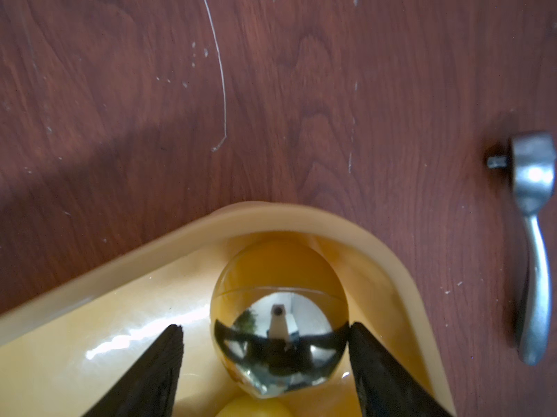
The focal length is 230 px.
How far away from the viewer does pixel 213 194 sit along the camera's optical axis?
115 mm

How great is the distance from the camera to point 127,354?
125 mm

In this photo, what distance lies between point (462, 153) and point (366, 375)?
4.78 inches

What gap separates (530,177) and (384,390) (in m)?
0.129

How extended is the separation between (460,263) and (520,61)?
0.109m

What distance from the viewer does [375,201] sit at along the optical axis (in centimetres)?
13.2

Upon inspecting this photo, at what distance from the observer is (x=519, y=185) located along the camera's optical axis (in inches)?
5.08

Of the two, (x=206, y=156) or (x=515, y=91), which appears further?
(x=515, y=91)

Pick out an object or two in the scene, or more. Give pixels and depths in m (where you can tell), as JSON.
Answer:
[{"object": "grey metal handle", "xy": [533, 234], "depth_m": 0.138}, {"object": "shiny gold ornament", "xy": [276, 275]}]

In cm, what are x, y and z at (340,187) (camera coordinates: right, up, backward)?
(3.3, 1.1, -12.6)

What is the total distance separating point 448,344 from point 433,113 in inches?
5.65

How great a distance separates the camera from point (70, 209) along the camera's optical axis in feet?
0.343

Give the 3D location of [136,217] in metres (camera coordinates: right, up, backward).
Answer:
(-0.069, -0.004, -0.111)

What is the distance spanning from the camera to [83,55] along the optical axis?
0.305ft

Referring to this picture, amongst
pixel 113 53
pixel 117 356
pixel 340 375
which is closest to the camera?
pixel 113 53

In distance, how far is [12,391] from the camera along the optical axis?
0.118 metres

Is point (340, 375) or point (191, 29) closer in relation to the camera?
point (191, 29)

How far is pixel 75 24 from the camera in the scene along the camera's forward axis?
9.0 cm
